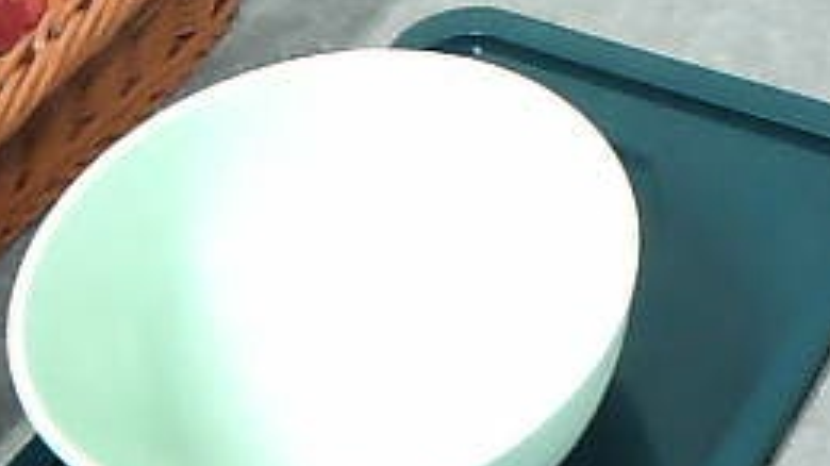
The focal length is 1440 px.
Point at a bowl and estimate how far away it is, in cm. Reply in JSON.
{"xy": [320, 317], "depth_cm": 35.8}
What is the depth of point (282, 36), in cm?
44.9
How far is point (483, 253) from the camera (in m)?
0.35
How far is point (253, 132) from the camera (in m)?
0.34
